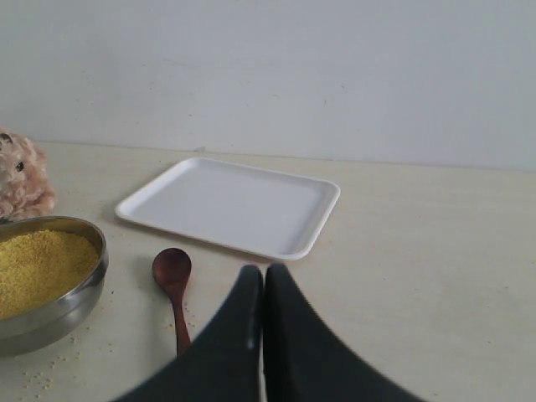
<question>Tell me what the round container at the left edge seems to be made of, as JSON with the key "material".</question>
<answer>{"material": "metal"}</answer>
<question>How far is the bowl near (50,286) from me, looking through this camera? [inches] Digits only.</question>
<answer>13.9</answer>
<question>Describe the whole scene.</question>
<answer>A pale tabletop stands against a plain light wall, with an empty white tray towards the back. On the left are a shiny bowl of yellow grains, a reddish-brown spoon and part of a fluffy pinkish object, with a few grains scattered on the table. Dark gripper fingers reach in from the bottom edge.</answer>
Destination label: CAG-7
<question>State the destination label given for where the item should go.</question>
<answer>The destination label is CAG-7.</answer>
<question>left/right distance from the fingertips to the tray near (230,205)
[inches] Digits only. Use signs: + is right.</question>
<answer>-1.7</answer>
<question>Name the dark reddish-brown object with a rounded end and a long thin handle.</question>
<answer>A spoon</answer>
